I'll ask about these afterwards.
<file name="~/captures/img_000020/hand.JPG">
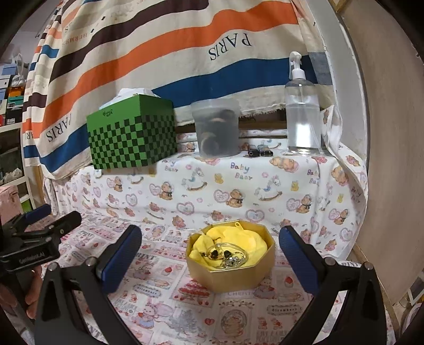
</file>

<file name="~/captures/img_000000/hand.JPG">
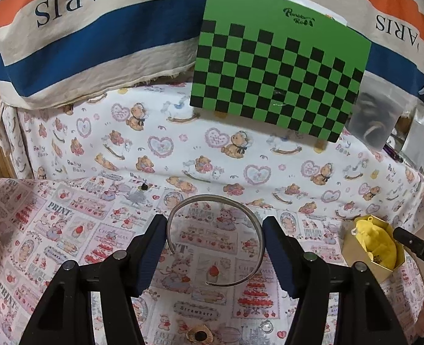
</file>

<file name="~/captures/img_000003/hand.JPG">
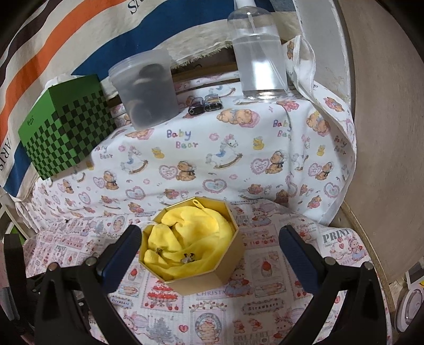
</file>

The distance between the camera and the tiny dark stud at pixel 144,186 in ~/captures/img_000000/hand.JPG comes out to 27.5 centimeters.
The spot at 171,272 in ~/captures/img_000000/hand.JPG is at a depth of 17.3 centimeters.
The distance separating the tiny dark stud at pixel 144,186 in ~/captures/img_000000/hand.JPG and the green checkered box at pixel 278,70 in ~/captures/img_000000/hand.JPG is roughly 24.0 centimeters.
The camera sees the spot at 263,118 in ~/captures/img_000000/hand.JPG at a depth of 18.3 centimeters.
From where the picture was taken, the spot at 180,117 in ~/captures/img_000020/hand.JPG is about 36.3 centimeters away.
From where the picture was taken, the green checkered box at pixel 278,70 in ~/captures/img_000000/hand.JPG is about 14.9 centimeters away.
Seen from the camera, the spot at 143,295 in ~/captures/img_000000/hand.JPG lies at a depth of 14.5 centimeters.
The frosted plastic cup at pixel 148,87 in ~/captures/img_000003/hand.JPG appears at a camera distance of 17.7 centimeters.
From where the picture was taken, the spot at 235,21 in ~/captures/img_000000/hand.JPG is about 12.6 centimeters away.
